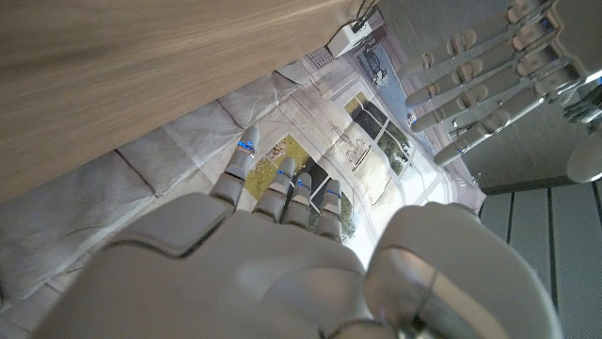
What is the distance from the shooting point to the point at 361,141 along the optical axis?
538mm

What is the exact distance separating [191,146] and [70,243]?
0.198 m

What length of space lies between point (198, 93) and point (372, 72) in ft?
1.987

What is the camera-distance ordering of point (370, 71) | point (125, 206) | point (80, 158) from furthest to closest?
point (370, 71) > point (125, 206) > point (80, 158)

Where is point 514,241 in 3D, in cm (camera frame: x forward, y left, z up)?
(140.2, -140.3, -40.0)

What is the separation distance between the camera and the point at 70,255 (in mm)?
282

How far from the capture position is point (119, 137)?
0.297 meters

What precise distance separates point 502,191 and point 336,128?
2.074 m

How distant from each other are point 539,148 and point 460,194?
1.361 metres

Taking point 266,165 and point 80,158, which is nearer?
point 80,158

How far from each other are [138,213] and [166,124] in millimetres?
142

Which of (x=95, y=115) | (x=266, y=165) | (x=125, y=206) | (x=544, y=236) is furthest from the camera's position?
(x=544, y=236)

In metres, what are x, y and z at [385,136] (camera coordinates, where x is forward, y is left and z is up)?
(0.603, -0.231, 0.109)

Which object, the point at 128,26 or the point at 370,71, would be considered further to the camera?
the point at 370,71

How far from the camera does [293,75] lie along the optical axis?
20.78 inches

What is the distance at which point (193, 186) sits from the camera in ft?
1.179

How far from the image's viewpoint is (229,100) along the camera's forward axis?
0.428 metres

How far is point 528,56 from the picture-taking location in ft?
0.583

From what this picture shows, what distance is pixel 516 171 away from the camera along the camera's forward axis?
5.480 feet

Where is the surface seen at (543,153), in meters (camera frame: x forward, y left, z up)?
(1.510, -1.720, 0.154)

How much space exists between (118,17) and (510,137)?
2.216 meters

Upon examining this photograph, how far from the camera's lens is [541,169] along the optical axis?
61.55 inches

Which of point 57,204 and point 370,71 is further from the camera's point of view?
point 370,71
